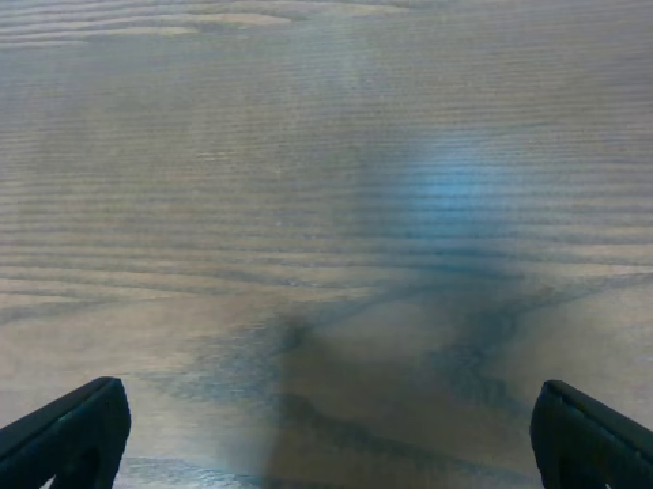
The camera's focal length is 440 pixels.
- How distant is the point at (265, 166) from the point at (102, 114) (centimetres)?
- 11.1 centimetres
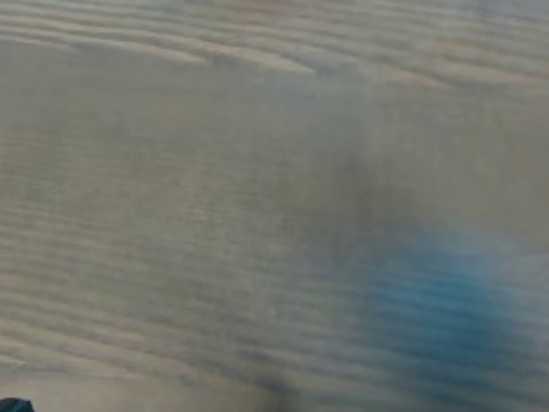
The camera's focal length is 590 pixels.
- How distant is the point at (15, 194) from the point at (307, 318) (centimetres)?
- 15.2 centimetres
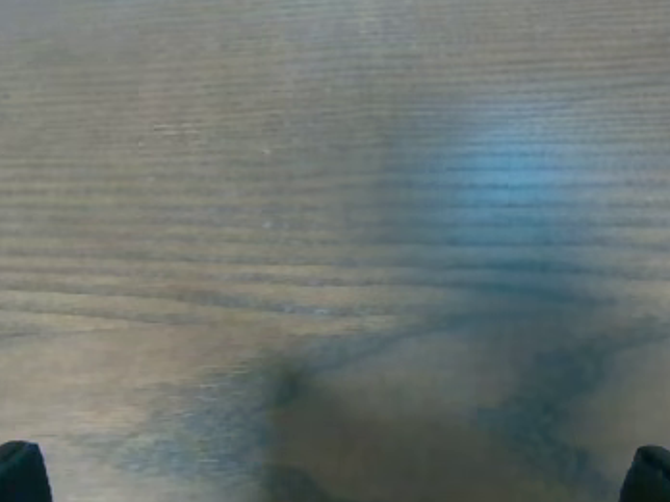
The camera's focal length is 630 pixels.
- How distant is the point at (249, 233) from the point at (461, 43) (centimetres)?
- 11.2 centimetres
